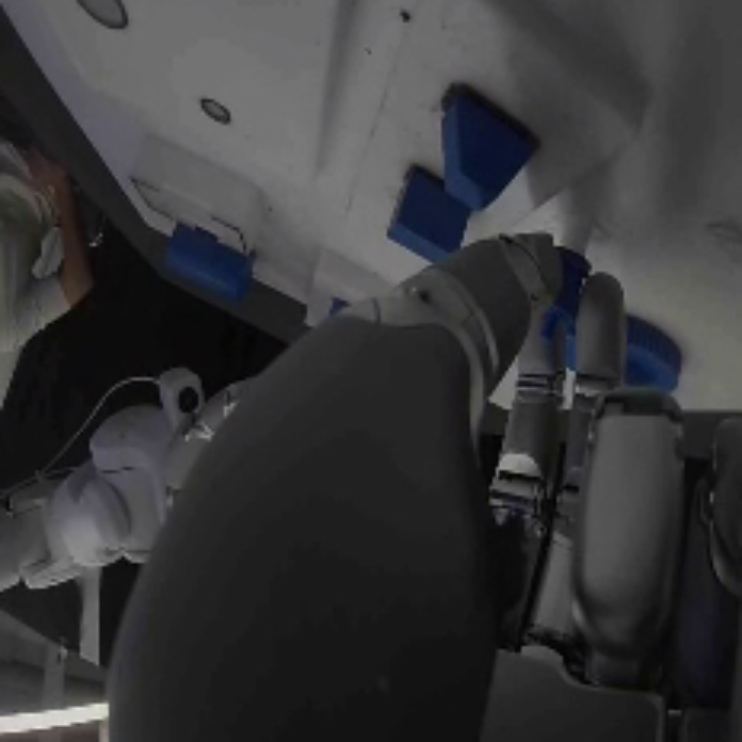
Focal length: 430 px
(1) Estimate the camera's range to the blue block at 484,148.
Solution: about 9.1 cm
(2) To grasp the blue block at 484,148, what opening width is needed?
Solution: about 1.8 cm
